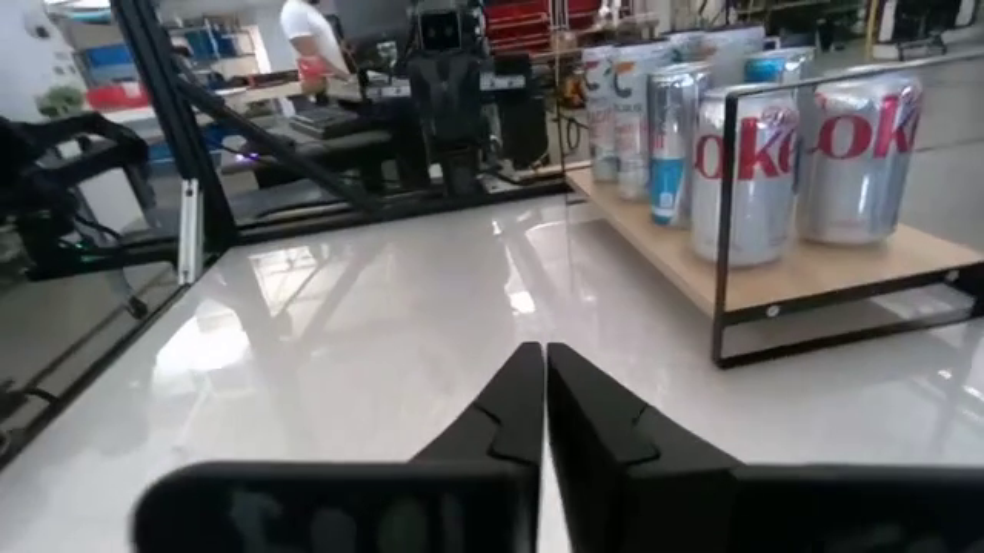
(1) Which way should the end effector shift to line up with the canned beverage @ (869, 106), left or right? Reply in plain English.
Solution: Right, judging by the image.
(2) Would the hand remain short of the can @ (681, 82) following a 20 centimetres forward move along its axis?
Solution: Yes
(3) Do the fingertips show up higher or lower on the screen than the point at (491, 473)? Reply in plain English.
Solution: The fingertips are higher in the picture.
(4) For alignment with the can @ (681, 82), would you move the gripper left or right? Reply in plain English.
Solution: Going by the photo, right.
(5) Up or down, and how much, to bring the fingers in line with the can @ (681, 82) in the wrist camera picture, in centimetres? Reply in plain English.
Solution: Around 6.5 centimetres up, I think.
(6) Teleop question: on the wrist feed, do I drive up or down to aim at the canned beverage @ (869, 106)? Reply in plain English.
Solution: Up from the camera's view.
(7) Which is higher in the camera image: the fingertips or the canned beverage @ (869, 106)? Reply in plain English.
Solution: In the camera image, the canned beverage @ (869, 106) appears higher than the fingertips.
